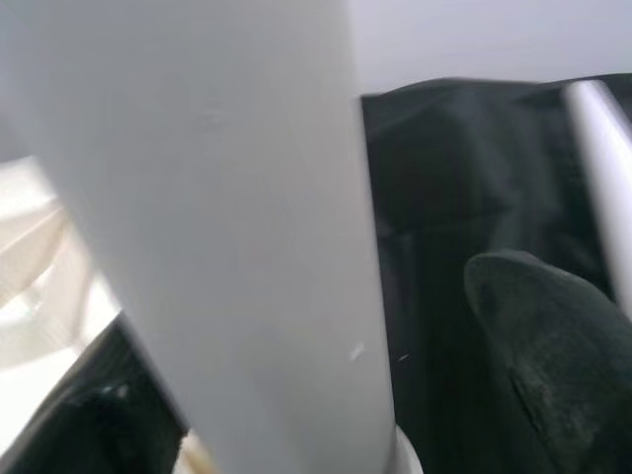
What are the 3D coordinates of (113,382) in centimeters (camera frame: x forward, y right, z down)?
(6.0, -3.1, 2.3)

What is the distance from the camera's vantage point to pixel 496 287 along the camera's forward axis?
0.084 metres

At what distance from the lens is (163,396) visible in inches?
2.41

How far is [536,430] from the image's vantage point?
70 mm

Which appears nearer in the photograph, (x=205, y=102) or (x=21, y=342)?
(x=205, y=102)

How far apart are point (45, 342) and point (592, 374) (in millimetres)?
277

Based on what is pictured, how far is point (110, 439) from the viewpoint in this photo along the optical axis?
0.063 meters

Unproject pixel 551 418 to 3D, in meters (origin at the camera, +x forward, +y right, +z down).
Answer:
(0.065, 0.038, 0.031)

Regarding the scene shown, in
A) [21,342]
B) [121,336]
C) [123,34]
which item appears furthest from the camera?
[21,342]

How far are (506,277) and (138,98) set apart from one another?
0.074 meters

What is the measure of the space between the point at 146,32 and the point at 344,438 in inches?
2.54

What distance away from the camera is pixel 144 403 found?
63 millimetres

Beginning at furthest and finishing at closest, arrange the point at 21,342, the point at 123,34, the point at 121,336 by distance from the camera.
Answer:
the point at 21,342, the point at 121,336, the point at 123,34

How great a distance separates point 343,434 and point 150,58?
0.061 m

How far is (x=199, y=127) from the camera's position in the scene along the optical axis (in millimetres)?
43

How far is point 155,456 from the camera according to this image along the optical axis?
0.064 meters

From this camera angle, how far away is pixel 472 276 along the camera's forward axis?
9.6cm

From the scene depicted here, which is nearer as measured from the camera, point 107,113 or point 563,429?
point 107,113

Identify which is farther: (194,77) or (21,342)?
(21,342)

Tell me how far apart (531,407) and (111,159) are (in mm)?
76

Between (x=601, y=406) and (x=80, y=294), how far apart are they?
0.974ft

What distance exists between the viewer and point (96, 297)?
26.8 centimetres

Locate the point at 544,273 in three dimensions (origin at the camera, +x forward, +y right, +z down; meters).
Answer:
(0.075, 0.043, 0.008)
